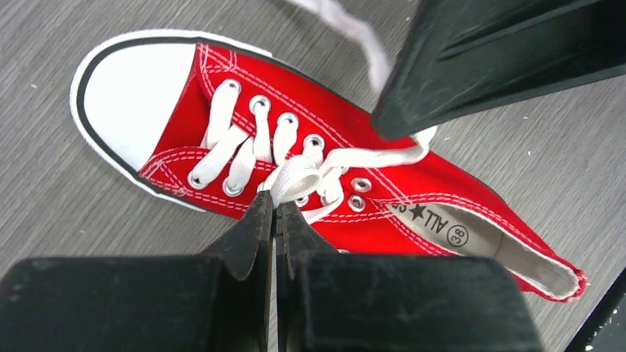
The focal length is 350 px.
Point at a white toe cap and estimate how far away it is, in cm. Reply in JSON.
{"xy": [135, 85], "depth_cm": 18.0}
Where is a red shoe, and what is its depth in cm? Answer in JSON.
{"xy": [183, 97], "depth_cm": 17.3}
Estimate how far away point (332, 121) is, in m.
0.169
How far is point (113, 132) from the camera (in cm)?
18.2
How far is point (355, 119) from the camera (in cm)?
17.6
